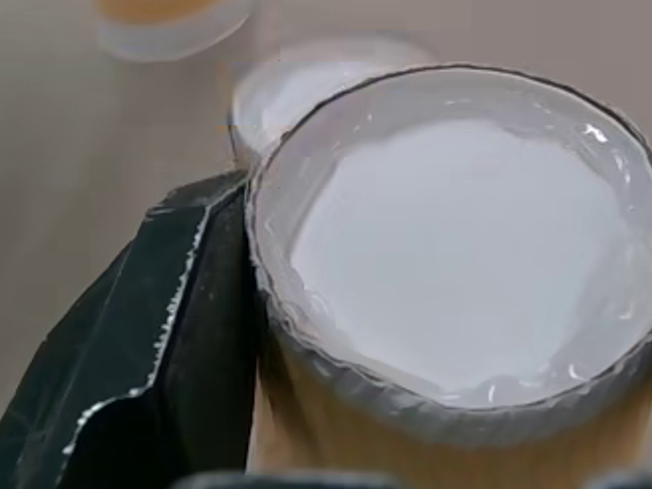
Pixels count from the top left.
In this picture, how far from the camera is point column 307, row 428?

about 8.9 cm

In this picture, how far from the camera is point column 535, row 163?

about 9.7 cm

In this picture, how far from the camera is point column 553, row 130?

about 10.0 cm

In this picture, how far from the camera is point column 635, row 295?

about 8.2 cm

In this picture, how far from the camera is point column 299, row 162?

about 9.9 cm

